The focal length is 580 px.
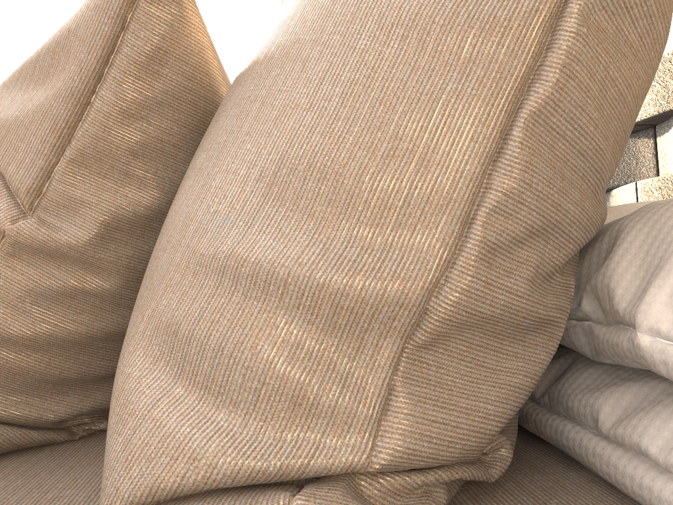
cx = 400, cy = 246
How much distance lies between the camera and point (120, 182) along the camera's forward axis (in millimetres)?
469

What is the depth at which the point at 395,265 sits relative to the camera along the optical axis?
294 mm

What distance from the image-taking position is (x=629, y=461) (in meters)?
0.32

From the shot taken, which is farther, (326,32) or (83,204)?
(83,204)

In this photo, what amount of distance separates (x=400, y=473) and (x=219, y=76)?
0.36m

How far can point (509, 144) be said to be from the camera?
0.30m

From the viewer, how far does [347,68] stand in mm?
318

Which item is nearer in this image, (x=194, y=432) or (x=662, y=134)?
(x=194, y=432)

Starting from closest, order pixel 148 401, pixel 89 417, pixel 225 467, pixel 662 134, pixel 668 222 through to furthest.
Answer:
pixel 225 467, pixel 148 401, pixel 668 222, pixel 89 417, pixel 662 134

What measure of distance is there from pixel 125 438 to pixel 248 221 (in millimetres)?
125

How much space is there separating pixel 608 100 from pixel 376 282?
176 mm

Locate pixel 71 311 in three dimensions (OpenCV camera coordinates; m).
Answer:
(-0.28, 0.05, 0.49)

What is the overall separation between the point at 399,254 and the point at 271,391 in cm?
9

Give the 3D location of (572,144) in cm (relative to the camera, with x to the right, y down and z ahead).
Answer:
(10, -6, 33)

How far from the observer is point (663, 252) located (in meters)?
0.33

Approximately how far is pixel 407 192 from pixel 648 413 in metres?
0.18

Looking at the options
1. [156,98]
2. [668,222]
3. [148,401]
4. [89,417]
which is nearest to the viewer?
[148,401]

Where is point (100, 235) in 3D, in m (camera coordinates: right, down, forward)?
(-0.24, -0.01, 0.47)

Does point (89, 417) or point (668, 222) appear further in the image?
point (89, 417)

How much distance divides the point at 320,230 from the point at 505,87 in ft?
0.40

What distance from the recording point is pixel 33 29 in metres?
2.87

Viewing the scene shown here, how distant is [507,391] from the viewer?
0.33m

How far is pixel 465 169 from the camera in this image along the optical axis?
0.30m
